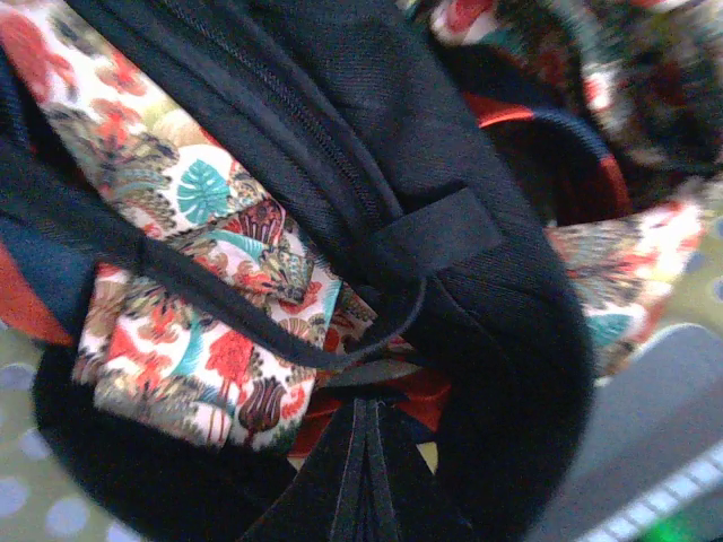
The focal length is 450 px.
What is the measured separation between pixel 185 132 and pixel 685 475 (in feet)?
0.49

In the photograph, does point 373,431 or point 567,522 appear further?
point 567,522

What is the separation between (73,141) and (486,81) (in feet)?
0.33

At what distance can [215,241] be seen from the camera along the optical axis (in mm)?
116

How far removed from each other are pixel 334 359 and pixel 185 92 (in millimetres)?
70

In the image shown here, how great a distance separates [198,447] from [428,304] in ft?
0.25

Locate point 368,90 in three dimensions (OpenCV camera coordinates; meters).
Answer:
(0.001, -0.041, 0.099)

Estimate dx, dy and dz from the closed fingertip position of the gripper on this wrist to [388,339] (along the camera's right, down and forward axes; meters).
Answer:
(0.006, -0.017, 0.014)

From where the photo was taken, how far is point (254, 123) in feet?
0.34

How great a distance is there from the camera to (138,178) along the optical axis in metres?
0.11

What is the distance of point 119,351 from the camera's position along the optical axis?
0.11 metres

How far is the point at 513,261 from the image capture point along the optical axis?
11.0 centimetres

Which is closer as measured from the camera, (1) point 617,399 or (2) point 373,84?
(2) point 373,84

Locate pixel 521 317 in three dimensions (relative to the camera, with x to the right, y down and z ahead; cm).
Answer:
(4.2, 1.2, 11.8)

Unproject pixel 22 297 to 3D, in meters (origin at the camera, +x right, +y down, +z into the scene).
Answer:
(-0.091, 0.006, 0.117)

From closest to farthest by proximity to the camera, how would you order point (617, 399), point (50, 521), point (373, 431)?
point (373, 431) < point (50, 521) < point (617, 399)

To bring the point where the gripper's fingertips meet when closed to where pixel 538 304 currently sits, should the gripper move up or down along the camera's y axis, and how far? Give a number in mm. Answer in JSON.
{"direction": "up", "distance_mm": 25}

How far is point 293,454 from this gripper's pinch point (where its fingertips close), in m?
0.07

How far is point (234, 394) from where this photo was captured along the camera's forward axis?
12.3 cm

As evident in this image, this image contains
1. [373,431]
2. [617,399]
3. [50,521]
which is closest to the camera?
[373,431]

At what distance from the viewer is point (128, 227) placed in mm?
100

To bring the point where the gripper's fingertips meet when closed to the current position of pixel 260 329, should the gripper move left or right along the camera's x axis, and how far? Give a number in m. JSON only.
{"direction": "left", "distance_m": 0.024}

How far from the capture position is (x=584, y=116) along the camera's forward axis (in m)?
0.11

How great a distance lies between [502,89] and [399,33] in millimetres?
31

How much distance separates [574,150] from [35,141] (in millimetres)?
130

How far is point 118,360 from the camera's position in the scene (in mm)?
112
